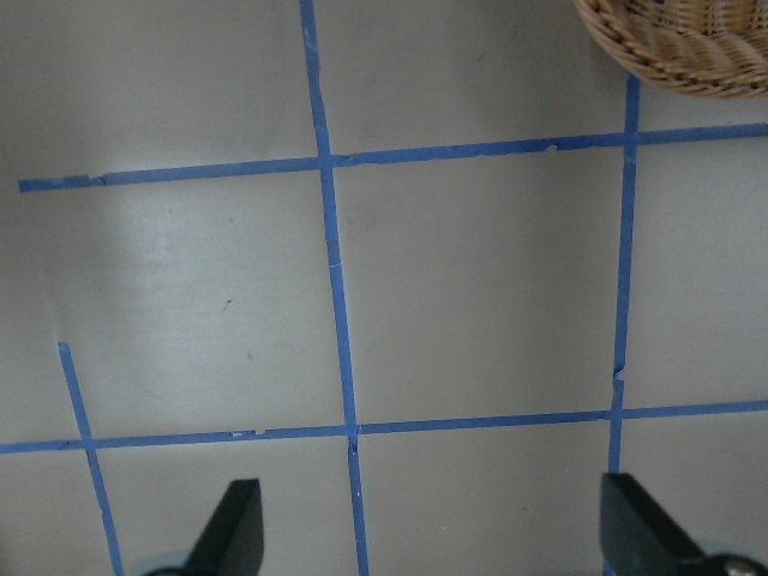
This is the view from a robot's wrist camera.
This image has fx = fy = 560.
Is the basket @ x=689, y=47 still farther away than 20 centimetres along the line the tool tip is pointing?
yes
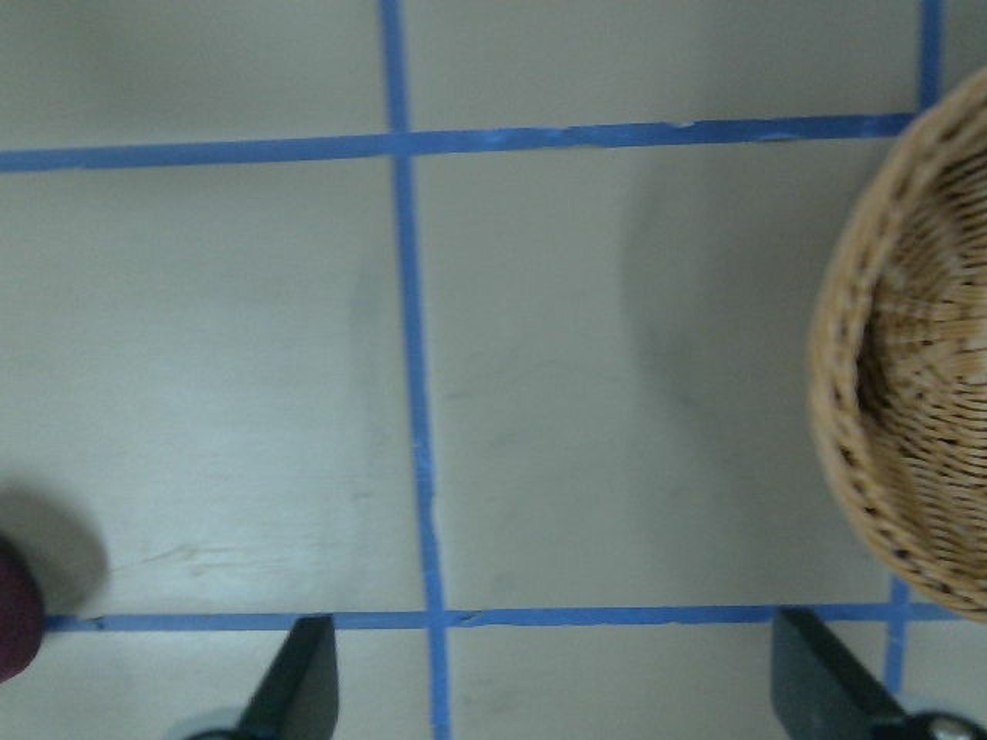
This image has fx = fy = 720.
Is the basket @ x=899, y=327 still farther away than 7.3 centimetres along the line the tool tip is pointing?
yes
